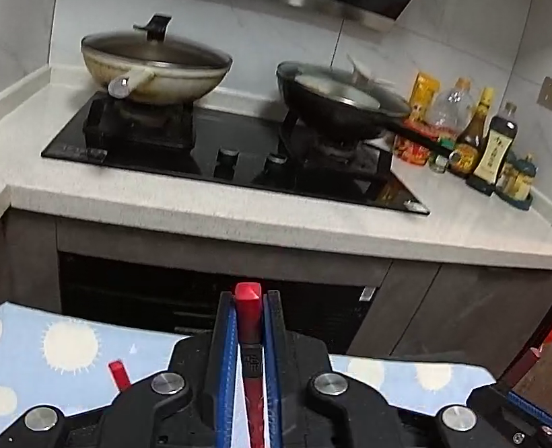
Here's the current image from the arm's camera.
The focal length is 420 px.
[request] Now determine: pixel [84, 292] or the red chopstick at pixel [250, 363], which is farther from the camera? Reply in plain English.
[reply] Pixel [84, 292], I'd say.
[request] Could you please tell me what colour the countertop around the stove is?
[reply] The countertop is white or a very light grey.
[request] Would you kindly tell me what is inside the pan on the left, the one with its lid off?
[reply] The left pan's lid is on.
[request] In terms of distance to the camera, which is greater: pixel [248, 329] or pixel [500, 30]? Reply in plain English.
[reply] Farther: pixel [500, 30]
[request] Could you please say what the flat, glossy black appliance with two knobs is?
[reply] A two-burner stove
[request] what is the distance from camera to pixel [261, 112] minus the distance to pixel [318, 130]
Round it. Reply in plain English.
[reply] Close to 0.23 m.
